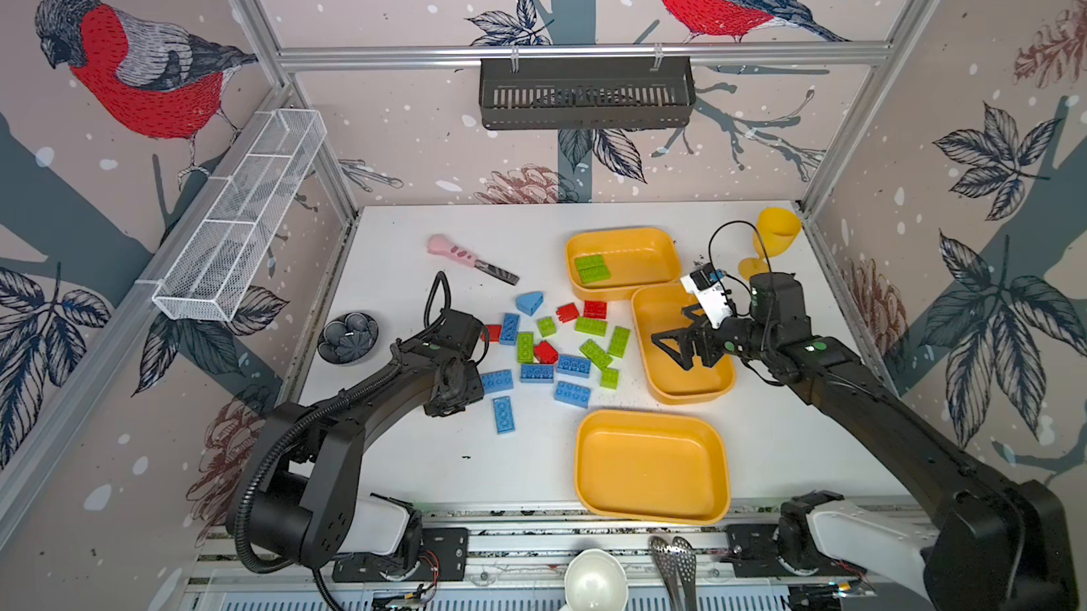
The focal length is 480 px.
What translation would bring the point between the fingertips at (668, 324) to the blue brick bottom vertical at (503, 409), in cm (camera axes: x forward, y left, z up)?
7.6, 29.0, -17.0
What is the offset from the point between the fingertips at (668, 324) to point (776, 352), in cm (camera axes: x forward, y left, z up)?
-19.3, -9.5, -0.6
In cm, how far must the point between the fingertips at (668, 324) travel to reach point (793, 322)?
22.2
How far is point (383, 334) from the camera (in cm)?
100.8
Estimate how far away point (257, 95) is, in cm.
95.7
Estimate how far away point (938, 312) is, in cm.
85.5
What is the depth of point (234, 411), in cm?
84.6
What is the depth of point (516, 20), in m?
0.949
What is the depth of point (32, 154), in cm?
53.6
